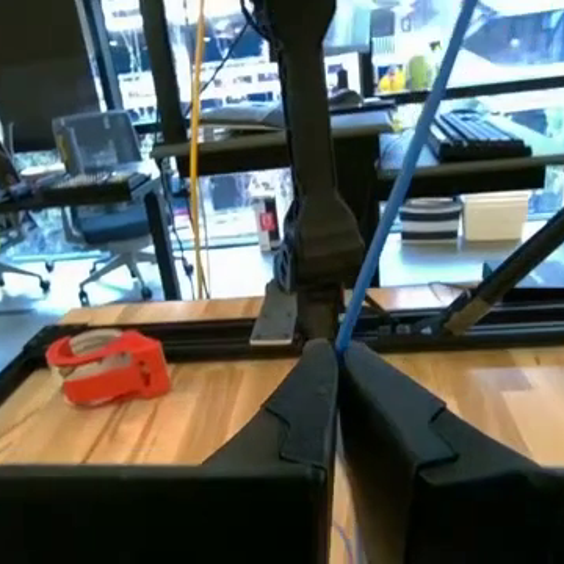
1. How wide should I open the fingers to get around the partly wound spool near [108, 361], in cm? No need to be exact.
It's about 11 cm across.
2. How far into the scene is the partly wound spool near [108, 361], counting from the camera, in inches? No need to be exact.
I'd say 21 in.
